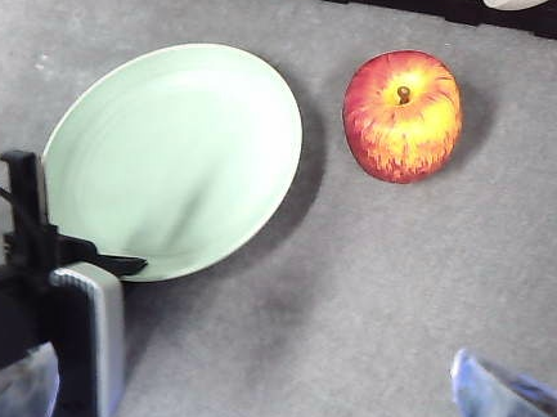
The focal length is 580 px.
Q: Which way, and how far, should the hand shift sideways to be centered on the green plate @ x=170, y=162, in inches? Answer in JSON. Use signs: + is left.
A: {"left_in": 2.7}
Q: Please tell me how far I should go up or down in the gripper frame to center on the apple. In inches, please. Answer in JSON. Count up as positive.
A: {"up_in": 1.3}
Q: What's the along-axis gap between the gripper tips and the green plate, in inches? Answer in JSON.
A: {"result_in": 12.8}
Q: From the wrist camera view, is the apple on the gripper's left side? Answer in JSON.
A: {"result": false}
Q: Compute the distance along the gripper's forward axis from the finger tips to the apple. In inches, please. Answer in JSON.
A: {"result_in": 9.1}
